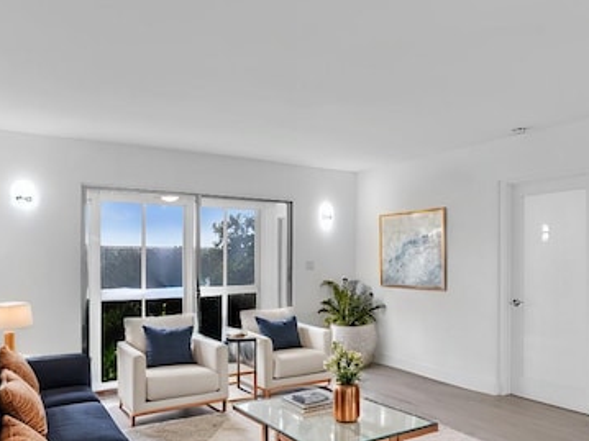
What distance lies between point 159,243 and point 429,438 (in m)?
3.19

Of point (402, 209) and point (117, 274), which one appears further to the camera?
point (402, 209)

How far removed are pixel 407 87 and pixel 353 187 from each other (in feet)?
10.5

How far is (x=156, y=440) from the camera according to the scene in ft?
11.5

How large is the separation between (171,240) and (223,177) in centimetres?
88

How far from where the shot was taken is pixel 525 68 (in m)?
3.10

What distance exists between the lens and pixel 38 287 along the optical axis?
4543mm

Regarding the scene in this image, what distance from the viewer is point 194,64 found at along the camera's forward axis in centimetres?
308

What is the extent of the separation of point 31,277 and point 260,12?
335cm

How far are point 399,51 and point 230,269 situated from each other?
3449 mm

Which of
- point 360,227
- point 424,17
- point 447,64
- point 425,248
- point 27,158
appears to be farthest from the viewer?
point 360,227

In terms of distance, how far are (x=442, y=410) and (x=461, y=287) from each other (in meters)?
1.38

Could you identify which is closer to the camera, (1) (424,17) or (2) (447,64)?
(1) (424,17)

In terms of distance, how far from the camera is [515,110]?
13.0 feet

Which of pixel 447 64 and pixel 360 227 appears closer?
pixel 447 64

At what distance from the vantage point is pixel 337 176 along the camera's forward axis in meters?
6.48

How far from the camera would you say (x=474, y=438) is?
3.55 metres

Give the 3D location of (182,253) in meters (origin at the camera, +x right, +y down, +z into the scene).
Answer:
(-1.17, 0.36, 5.36)

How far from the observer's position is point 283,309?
5.57m

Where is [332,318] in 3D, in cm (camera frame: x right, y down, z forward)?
(45, 119, 602)

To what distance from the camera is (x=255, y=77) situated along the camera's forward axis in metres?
3.29

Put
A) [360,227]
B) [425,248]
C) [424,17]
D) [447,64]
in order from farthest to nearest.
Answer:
[360,227] → [425,248] → [447,64] → [424,17]

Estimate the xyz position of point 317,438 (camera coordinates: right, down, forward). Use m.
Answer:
(0.12, 1.17, 2.62)
